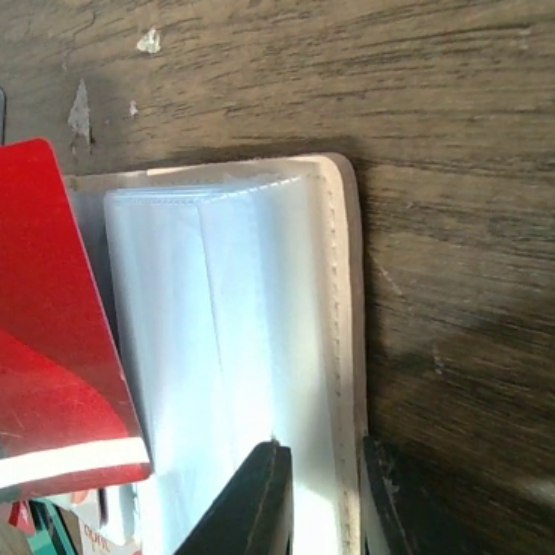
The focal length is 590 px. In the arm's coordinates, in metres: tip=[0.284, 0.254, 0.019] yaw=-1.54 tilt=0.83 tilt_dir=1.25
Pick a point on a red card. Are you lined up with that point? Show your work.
Red card: at (29, 417)
Where the gripper would land if lowered vertically: (331, 475)
Offset right in the image ≈ -0.083 m
Offset up in the image ≈ -0.010 m (measured parallel to the ground, though from here the point appears above the landing spot)
Image right, in the arm's axes = (cos(yaw), sin(yaw)) = (cos(-1.54), sin(-1.54)) = (0.031, -1.000)
Image up, in the arm's axes = (-sin(yaw), cos(yaw)) = (1.000, 0.031)
Move = offset right * image right + offset up * image up = -0.083 * (0.031, -1.000) + (-0.010) * (1.000, 0.031) = (-0.013, 0.083) m
Target = tip + move = (0.284, 0.254) + (-0.013, 0.083) = (0.271, 0.337) m
Distance to move = sqrt((-0.013)^2 + 0.083^2) = 0.084 m
Lined up (within 0.02 m)? 0.084 >= 0.02, so no
